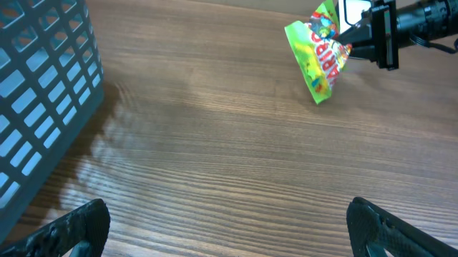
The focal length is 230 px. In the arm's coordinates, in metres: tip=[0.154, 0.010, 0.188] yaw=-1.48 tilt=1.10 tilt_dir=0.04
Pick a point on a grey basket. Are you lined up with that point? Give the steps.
Grey basket: at (51, 71)
Where the gripper would land if it went straight down: below the picture
Error right in the picture ≈ -0.186 m
Error up in the picture ≈ 0.169 m
Picture right, in the arm's axes = (cos(yaw), sin(yaw)) = (cos(-1.48), sin(-1.48)) = (0.091, -0.996)
Picture up, in the arm's axes = (-sin(yaw), cos(yaw)) = (0.996, 0.091)
Move = error right × picture right + error up × picture up = -0.186 × (0.091, -0.996) + 0.169 × (0.996, 0.091) = (0.151, 0.201) m
New position = tip + move = (0.154, 0.010) + (0.151, 0.201) = (0.305, 0.211) m
Length of the move = √(0.151² + 0.201²) = 0.251 m
Lined up (within 0.02 m)? 0.251 ≥ 0.02, so no
